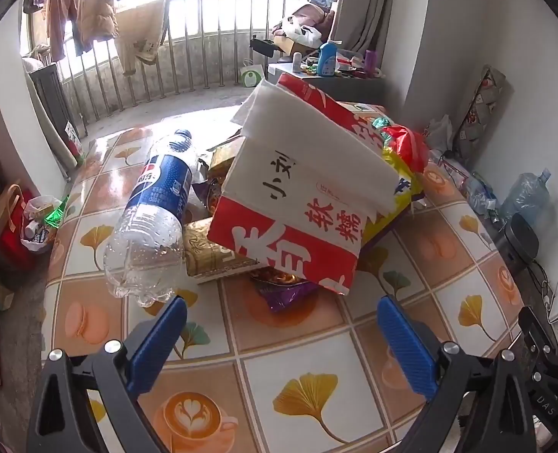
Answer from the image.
Operator: Please tell me the depth of the spot at pixel column 272, row 424 as seen from the camera. (in inches)
Robot: 4.9 in.
Operator: Identify the one closer to the camera: the spot at pixel column 188, row 103 or the spot at pixel column 425, row 282.
Robot: The spot at pixel column 425, row 282.
Operator: What is the depth value of the spot at pixel column 322, row 141 (inches)?
Robot: 6.3 in.
Operator: How far into the scene is the spot at pixel column 324, row 381, counting from the camera (inches)?
Robot: 5.8 in.
